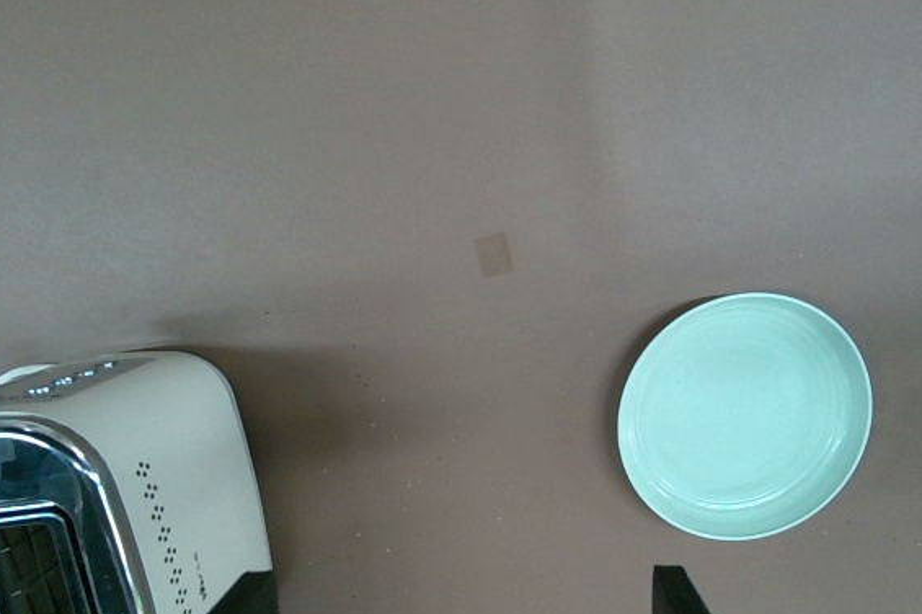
Query: Are the gripper fingertips closer than 600 mm to the toaster at pixel <146, 482>? Write 1 for yes and 0 for no.
Result: 1
Query: how far left or right do the fingers have to go to be in line with the pale green plate at pixel <746, 417>
Tell me briefly.
Result: About 198 mm right, I think.
Query: Question for the scene: gripper goes 100 mm ahead in its facing direction — is the pale green plate at pixel <746, 417> still beyond it? Write 1 for yes and 0 for no.
Result: 1
